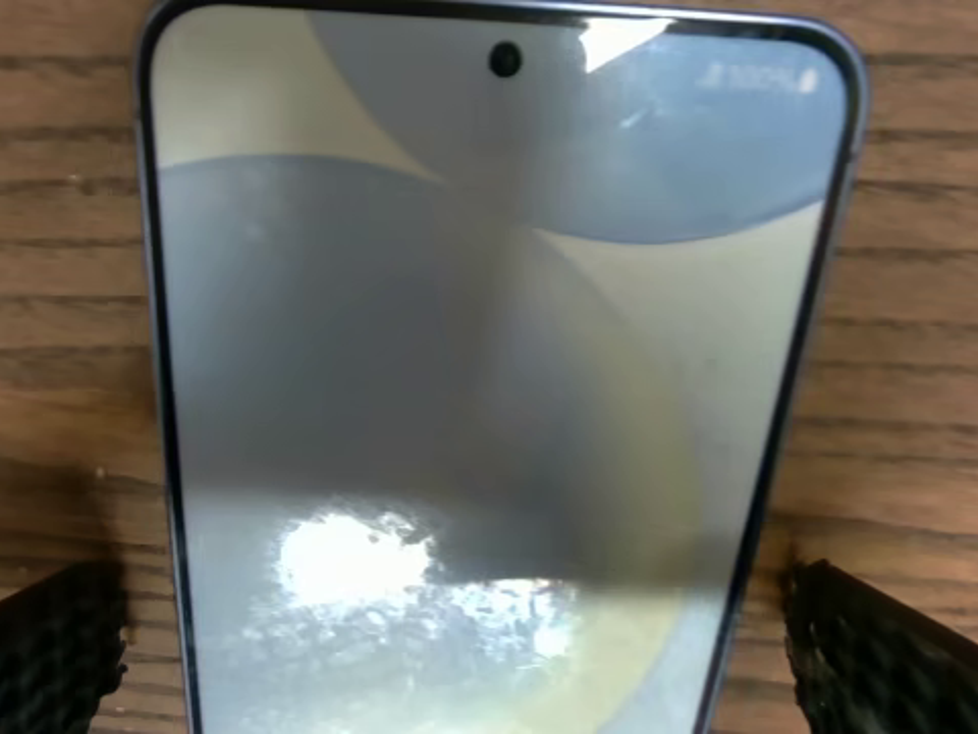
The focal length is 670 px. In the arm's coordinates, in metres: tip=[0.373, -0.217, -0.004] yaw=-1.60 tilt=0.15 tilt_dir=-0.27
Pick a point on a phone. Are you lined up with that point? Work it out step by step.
Phone: at (496, 200)
Where the gripper would land: (429, 602)
Error right in the picture ~ 0.006 m
Error up in the picture ~ 0.056 m
Picture right, in the arm's axes = (cos(yaw), sin(yaw)) = (cos(-1.60), sin(-1.60)) = (-0.029, -1.000)
Picture up, in the arm's axes = (-sin(yaw), cos(yaw)) = (1.000, -0.029)
Move = error right * picture right + error up * picture up = 0.006 * (-0.029, -1.000) + 0.056 * (1.000, -0.029) = (0.056, -0.008) m
New position = tip + move = (0.373, -0.217) + (0.056, -0.008) = (0.429, -0.225) m
Length of the move = sqrt(0.056**2 + (-0.008)**2) = 0.057 m
Lined up (within 0.02 m)? 0.057 >= 0.02, so no
